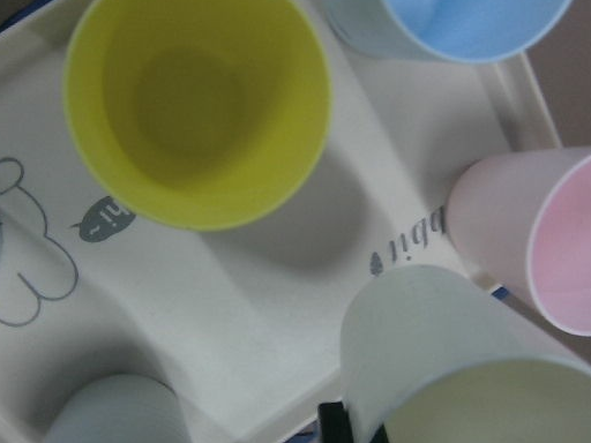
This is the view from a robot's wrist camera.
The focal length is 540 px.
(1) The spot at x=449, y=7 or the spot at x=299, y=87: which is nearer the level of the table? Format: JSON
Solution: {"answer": "spot at x=449, y=7"}
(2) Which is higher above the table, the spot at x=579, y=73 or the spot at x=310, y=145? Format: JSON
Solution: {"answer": "spot at x=310, y=145"}
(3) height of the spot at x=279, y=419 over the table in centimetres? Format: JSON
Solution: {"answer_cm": 0.0}
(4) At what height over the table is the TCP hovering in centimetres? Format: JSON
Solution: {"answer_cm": 11.4}
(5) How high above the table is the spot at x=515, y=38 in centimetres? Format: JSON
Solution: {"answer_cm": 7.9}
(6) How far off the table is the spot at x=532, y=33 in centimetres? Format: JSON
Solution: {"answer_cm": 8.2}
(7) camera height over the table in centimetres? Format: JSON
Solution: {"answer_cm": 24.7}
